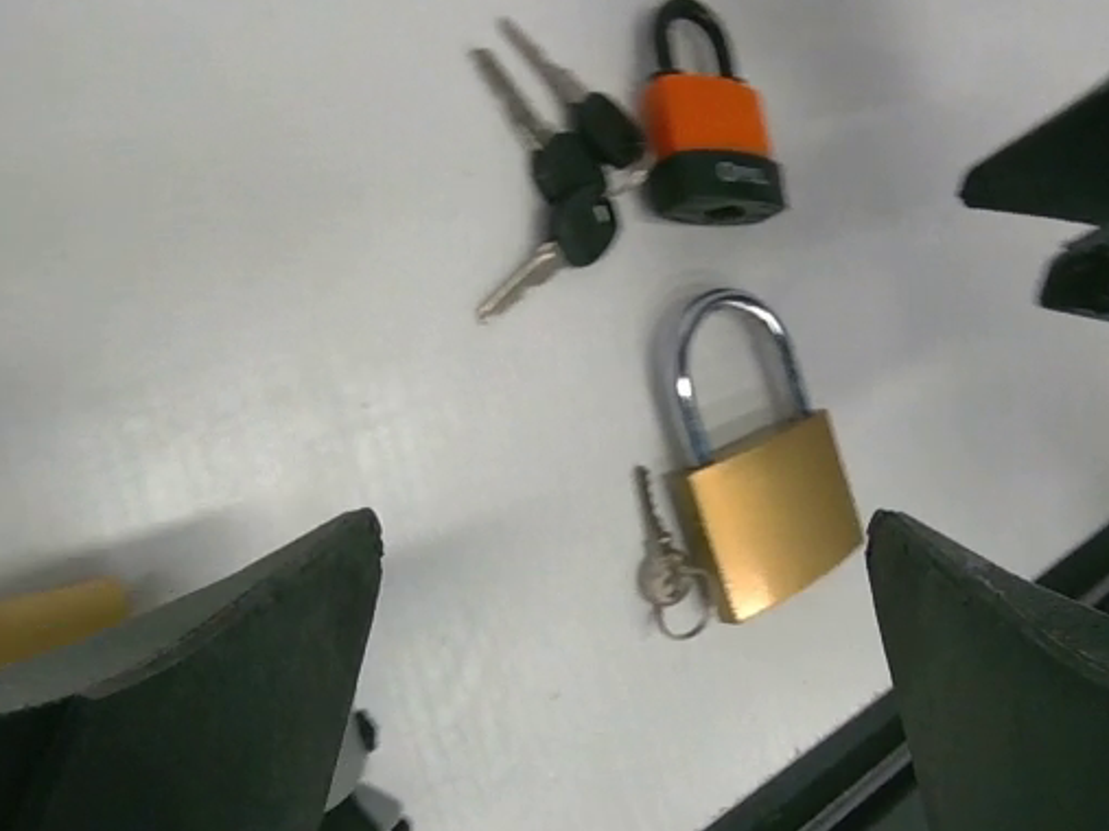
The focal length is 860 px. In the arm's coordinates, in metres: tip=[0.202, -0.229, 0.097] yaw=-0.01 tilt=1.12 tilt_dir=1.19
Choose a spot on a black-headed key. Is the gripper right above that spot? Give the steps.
Black-headed key: at (567, 167)
Spot straight below the gripper: (421, 529)
Gap right in the picture ≈ 0.037 m
Gap up in the picture ≈ 0.102 m
Picture right, in the arm's axes = (cos(yaw), sin(yaw)) = (cos(-0.01), sin(-0.01)) = (1.000, -0.010)
Picture up, in the arm's axes = (-sin(yaw), cos(yaw)) = (0.010, 1.000)
Move = gap right · picture right + gap up · picture up = 0.037 · (1.000, -0.010) + 0.102 · (0.010, 1.000) = (0.038, 0.102) m
Target = tip + move = (0.202, -0.229) + (0.038, 0.102) = (0.240, -0.127) m
Distance to move = √(0.038² + 0.102²) = 0.109 m
Lined up (within 0.02 m)? 0.109 ≥ 0.02, so no
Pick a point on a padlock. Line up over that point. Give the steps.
Padlock: at (718, 176)
Spot straight below the gripper: (421, 529)
Gap right in the picture ≈ 0.080 m
Gap up in the picture ≈ 0.105 m
Picture right, in the arm's axes = (cos(yaw), sin(yaw)) = (cos(-0.01), sin(-0.01)) = (1.000, -0.010)
Picture up, in the arm's axes = (-sin(yaw), cos(yaw)) = (0.010, 1.000)
Move = gap right · picture right + gap up · picture up = 0.080 · (1.000, -0.010) + 0.105 · (0.010, 1.000) = (0.081, 0.104) m
Target = tip + move = (0.202, -0.229) + (0.081, 0.104) = (0.283, -0.125) m
Distance to move = √(0.081² + 0.104²) = 0.132 m
Already lined up (within 0.02 m)? 0.132 ≥ 0.02, so no
